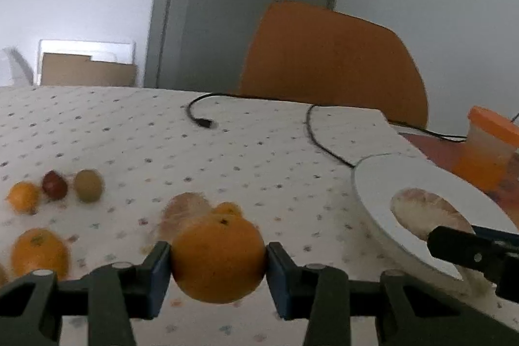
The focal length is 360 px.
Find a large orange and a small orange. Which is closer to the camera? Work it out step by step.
Large orange: pixel (217, 255), depth ~ 13.7 cm
Small orange: pixel (39, 248), depth ~ 19.4 cm
Compare the depths: 13.7 < 19.4
Closer to the camera: large orange
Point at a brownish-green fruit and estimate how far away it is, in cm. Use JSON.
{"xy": [87, 183], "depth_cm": 28.3}
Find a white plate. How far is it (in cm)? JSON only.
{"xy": [379, 178], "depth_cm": 35.7}
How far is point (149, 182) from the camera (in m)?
0.328
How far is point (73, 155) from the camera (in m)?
0.342
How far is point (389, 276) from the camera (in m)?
0.097
